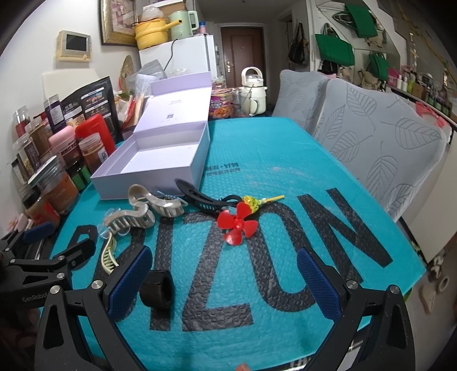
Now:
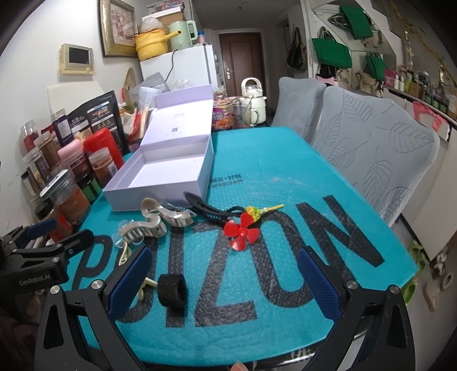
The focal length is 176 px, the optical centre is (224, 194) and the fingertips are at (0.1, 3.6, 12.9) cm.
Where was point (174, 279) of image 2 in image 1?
[158, 277]
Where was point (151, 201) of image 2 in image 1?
[139, 187]
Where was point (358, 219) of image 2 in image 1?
[364, 215]
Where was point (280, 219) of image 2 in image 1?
[280, 212]
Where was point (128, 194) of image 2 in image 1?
[116, 181]
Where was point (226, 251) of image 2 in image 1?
[219, 246]
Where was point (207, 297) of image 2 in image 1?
[196, 298]
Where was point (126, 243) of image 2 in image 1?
[111, 233]
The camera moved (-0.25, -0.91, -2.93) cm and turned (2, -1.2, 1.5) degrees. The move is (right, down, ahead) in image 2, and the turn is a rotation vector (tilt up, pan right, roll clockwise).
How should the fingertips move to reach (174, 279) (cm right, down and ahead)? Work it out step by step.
In image 1: (158, 277)
Lens distortion: too large to triangulate
Depth by eye ≈ 18.1 cm
Right of the camera ≈ -5.7 cm
Down from the camera ≈ 9.7 cm
Offset = (right, down, depth) - fingertips = (-5.7, 9.7, 18.1) - (0.1, 3.6, 12.9) = (-5.8, 6.1, 5.2) cm
Would closing now pinch that exact spot? no
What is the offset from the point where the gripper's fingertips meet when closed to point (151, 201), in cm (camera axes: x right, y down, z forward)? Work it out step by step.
In image 1: (139, 187)
Lens distortion: small
With the camera's turn undone = (139, 187) rotated by (-2, 1.2, -1.5) degrees = (143, 195)
Shift in x = 143 - 151 = -8 px, too small to triangulate
Depth by eye ≈ 28.4 cm
Right of the camera ≈ -12.5 cm
Down from the camera ≈ 1.1 cm
Offset = (right, down, depth) - fingertips = (-12.5, 1.1, 28.4) - (0.1, 3.6, 12.9) = (-12.6, -2.5, 15.5) cm
Would closing now pinch that exact spot? no
